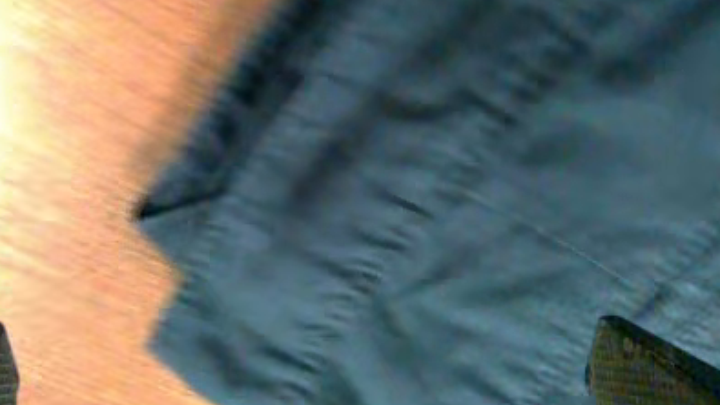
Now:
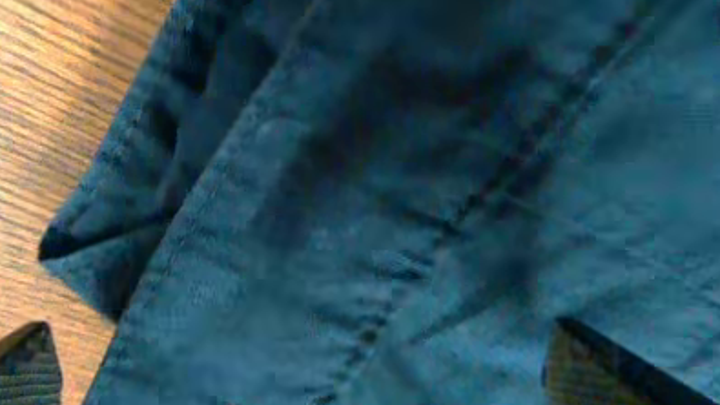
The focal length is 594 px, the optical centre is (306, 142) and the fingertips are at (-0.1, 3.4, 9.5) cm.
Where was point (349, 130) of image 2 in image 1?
[352, 136]
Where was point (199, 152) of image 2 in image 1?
[246, 148]
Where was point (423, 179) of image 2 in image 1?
[402, 174]
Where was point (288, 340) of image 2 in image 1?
[304, 285]
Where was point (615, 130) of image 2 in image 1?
[538, 147]
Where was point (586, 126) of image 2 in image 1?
[516, 143]
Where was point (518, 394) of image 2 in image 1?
[476, 350]
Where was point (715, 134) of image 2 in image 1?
[611, 154]
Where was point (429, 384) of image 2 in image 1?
[408, 332]
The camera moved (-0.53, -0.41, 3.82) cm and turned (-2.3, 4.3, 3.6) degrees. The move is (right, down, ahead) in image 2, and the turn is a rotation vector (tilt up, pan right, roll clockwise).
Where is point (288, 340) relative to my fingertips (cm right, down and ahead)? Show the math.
Same point in image 1: (304, 285)
Lens distortion: small
Corrected for the turn = (304, 285) rotated by (2.3, -4.3, -3.6) degrees = (268, 262)
Disparity in y = 262 - 340 = -78 px
Pixels from centre = 262 - 142 = 120 px
Depth = (focal length * move down - pixels from centre * move ahead) / disparity = (594 * (-0.41) - 120 * 3.82) / (-78) = (-243.54 - 458.4) / (-78) = -701.94 / (-78) = 9.0 cm
Right of the camera = (x - centre x) * depth / focal length = (288 - 306) * 9.0 / 594 = -0.3 cm
Down from the camera = (y - centre y) * depth / focal length = (340 - 142) * 9.0 / 594 = 3.0 cm
From the fingertips = (right, down, depth) - fingertips = (-0.3, 3.0, 9.0) - (-0.1, 3.4, 9.5) = (-0.2, -0.4, -0.5) cm
Is that point where the fingertips would close? yes
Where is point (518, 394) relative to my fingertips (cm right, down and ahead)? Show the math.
Same point in image 1: (476, 350)
Lens distortion: small
Corrected for the turn = (476, 350) rotated by (2.3, -4.3, -3.6) degrees = (438, 311)
Disparity in y = 311 - 394 = -83 px
Pixels from centre = 311 - 142 = 169 px
Depth = (focal length * move down - pixels from centre * move ahead) / disparity = (594 * (-0.41) - 169 * 3.82) / (-83) = (-243.54 - 645.58) / (-83) = -889.12 / (-83) = 10.7 cm
Right of the camera = (x - centre x) * depth / focal length = (518 - 306) * 10.7 / 594 = 3.8 cm
Down from the camera = (y - centre y) * depth / focal length = (394 - 142) * 10.7 / 594 = 4.5 cm
From the fingertips = (right, down, depth) - fingertips = (3.8, 4.5, 10.7) - (-0.1, 3.4, 9.5) = (3.9, 1.1, 1.2) cm
Is that point where the fingertips would close? maybe
